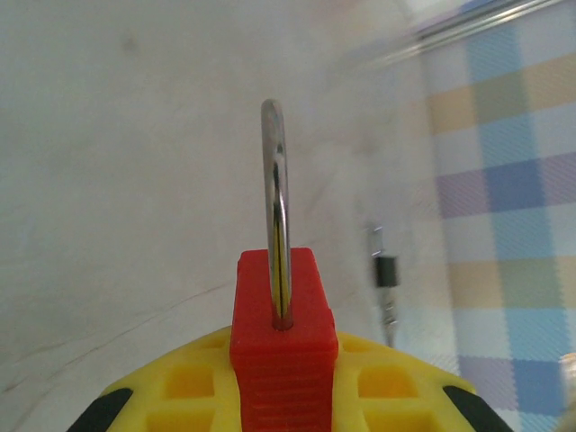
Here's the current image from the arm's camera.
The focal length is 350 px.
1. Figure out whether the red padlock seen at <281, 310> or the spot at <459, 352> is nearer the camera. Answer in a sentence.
Between the spot at <459, 352> and the red padlock seen at <281, 310>, the one that comes first in depth is the red padlock seen at <281, 310>.
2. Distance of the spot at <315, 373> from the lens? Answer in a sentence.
The distance from the camera to the spot at <315, 373> comes out to 0.066 meters.
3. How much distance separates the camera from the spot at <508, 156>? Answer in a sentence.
From the look of it, the spot at <508, 156> is 0.656 meters from the camera.
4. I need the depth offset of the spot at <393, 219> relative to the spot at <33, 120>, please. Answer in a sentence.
Seen from the camera, the spot at <393, 219> lies further off than the spot at <33, 120> by about 0.285 meters.
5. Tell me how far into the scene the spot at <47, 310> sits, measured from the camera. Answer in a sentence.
The range from the camera to the spot at <47, 310> is 0.100 meters.
